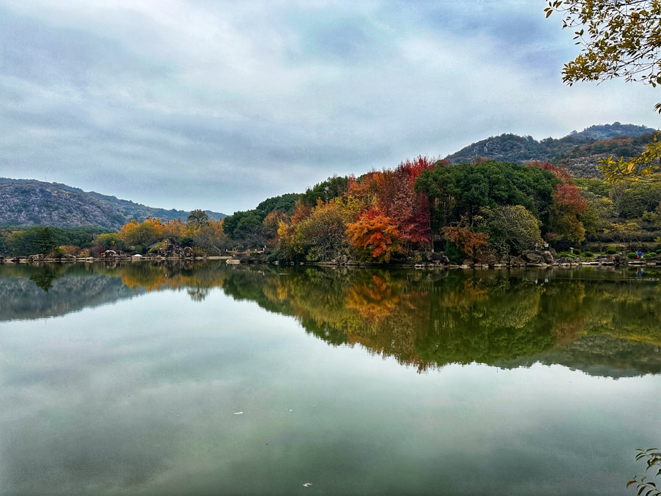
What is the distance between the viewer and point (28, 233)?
53.5m

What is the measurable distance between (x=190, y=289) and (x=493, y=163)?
89.0ft

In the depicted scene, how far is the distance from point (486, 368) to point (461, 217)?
2593 centimetres

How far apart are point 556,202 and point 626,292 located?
69.1ft

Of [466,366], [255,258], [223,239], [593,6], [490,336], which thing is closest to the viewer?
[593,6]

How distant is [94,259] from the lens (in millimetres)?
54562

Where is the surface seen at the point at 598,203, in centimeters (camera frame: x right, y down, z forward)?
(2247, -374, 3475)

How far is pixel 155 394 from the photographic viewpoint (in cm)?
563

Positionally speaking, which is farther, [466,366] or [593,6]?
[466,366]

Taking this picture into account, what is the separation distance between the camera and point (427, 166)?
3428cm

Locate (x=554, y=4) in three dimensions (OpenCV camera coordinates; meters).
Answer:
(1.74, -1.89, 3.22)

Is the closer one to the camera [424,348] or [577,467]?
[577,467]

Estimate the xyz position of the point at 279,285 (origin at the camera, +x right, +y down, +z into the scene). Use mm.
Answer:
(-2593, 1890, 20984)

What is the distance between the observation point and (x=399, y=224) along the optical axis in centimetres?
2994

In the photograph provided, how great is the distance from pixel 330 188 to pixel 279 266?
12315mm

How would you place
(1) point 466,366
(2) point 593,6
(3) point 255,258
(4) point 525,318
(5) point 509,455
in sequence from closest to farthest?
(2) point 593,6 → (5) point 509,455 → (1) point 466,366 → (4) point 525,318 → (3) point 255,258

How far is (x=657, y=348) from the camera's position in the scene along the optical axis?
7.94 metres

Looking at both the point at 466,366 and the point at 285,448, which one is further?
the point at 466,366

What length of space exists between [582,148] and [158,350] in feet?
267

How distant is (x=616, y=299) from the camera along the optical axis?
13.5 m

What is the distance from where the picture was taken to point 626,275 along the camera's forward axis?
858 inches

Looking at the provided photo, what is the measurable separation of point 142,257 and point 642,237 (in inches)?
2278

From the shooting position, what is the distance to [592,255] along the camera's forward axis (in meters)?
32.4
